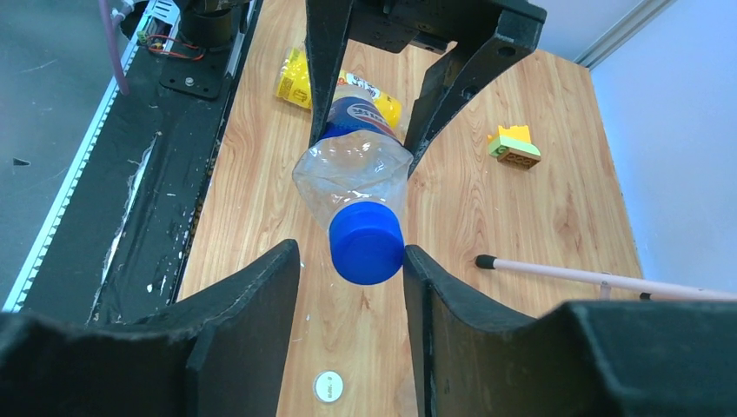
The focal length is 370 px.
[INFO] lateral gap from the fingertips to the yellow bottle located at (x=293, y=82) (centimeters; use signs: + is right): -8.6
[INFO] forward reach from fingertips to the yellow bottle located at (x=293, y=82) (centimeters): 34.3
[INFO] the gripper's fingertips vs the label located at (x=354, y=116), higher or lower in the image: lower
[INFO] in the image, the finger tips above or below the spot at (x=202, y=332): above
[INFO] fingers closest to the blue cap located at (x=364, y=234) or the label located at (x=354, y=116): blue cap
